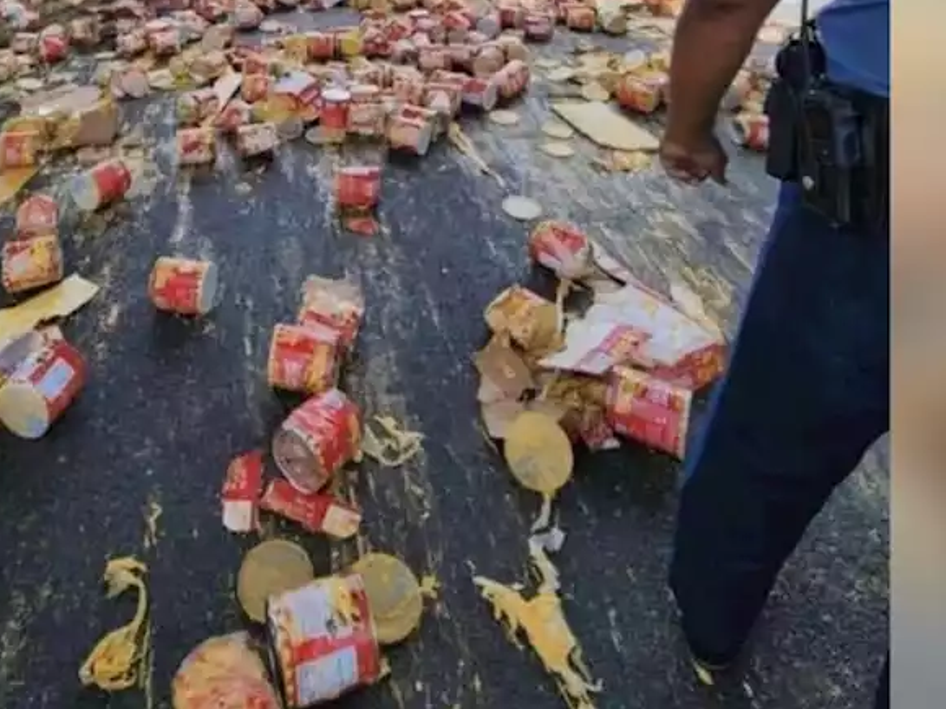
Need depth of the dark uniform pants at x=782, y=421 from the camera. 2.21 metres.
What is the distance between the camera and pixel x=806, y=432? 2.18 metres.
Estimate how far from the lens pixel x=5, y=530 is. 3.01 metres.
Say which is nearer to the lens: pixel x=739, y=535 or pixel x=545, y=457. Pixel x=739, y=535.
